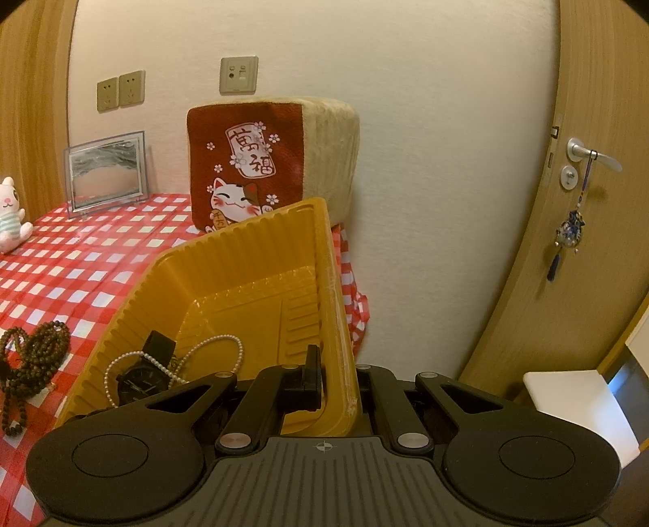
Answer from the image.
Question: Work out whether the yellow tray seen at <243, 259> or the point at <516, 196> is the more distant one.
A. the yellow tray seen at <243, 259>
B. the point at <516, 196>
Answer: B. the point at <516, 196>

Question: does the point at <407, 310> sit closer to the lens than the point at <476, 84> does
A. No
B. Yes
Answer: A. No

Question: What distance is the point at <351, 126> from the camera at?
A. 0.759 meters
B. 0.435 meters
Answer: B. 0.435 meters

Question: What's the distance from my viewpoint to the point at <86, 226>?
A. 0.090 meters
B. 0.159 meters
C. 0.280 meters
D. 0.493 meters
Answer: D. 0.493 meters

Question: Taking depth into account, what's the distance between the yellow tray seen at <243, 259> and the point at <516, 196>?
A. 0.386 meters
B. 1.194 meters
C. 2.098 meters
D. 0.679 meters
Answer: D. 0.679 meters

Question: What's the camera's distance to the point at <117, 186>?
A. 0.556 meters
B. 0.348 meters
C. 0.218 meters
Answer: A. 0.556 meters

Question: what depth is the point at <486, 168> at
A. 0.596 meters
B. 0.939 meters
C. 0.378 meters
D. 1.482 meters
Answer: A. 0.596 meters

